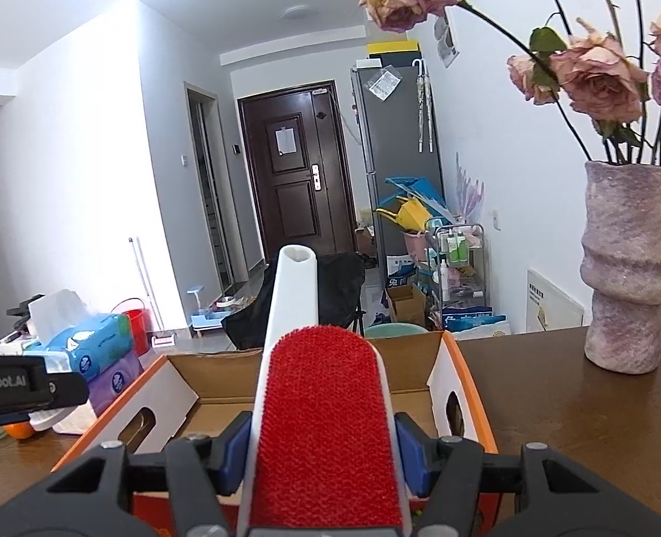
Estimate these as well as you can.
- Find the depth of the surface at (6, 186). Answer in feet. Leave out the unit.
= 8.5
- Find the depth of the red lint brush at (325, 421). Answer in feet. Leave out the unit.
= 0.4
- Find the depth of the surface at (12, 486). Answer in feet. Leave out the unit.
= 1.0
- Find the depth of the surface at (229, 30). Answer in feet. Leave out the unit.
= 11.3
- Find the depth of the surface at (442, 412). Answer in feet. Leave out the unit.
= 1.1
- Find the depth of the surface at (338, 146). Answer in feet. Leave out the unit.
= 14.9
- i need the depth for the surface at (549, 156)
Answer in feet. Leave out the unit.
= 3.5
